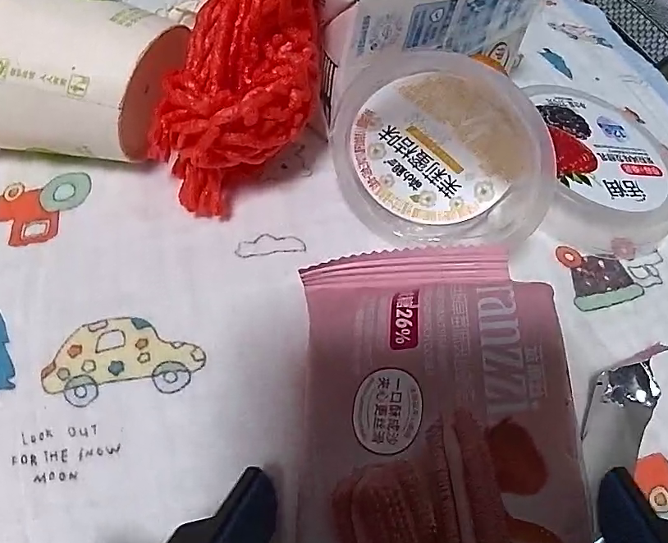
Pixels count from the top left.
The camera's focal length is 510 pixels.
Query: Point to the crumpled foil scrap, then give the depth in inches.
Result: (623,396), 5.5 inches
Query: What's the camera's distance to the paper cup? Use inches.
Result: The camera is 5.6 inches from the paper cup.
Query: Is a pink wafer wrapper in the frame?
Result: Yes.
